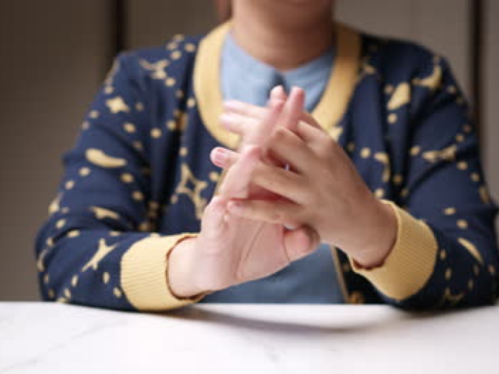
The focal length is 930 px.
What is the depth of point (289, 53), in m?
1.192
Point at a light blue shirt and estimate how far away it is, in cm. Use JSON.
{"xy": [255, 91], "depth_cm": 117.0}
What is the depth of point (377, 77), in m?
1.189
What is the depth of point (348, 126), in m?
1.162
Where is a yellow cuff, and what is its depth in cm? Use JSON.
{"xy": [404, 259], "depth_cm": 92.5}
